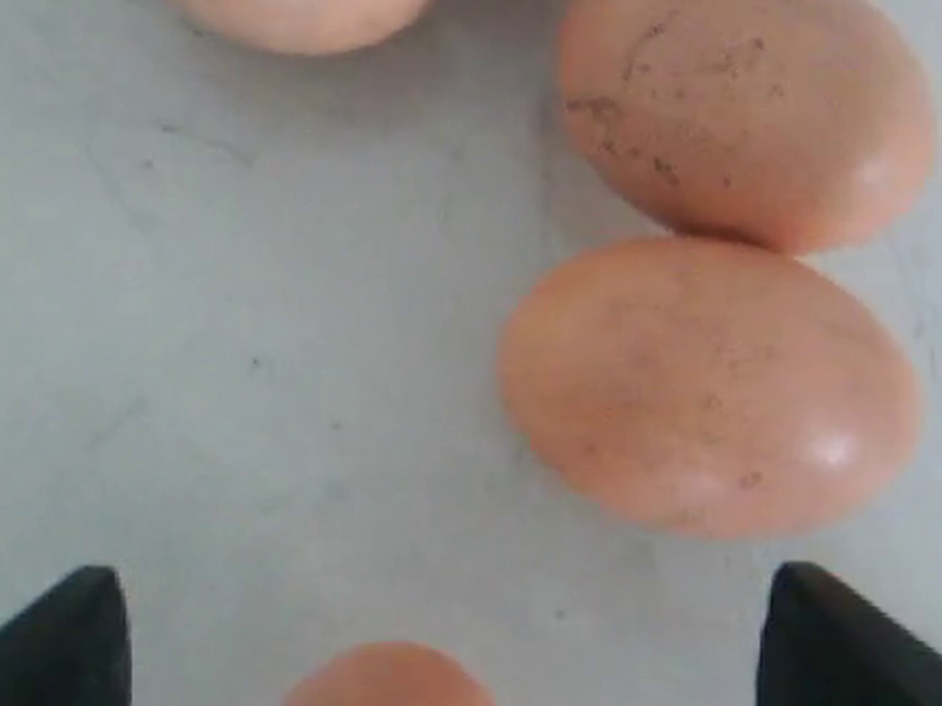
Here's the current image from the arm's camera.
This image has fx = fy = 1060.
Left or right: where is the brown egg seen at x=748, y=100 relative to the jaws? Right
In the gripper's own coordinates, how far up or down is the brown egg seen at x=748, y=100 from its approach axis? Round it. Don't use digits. Up by five centimetres
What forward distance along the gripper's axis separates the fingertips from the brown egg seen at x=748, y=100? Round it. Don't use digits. Four centimetres
